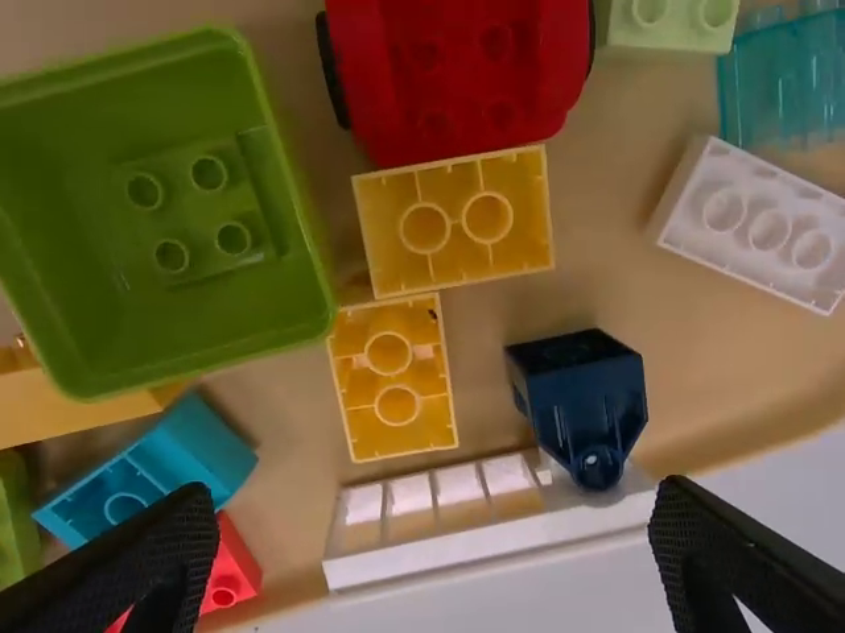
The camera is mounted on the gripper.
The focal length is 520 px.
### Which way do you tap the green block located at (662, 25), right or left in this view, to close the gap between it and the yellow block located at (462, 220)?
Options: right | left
left

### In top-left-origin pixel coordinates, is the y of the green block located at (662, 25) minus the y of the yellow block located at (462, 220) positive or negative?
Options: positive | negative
negative

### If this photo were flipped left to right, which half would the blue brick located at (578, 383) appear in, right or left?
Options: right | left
left

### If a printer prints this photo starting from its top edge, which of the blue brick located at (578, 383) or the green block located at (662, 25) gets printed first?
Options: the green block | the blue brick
the green block

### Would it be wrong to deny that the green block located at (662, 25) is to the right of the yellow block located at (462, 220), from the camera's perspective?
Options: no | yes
yes

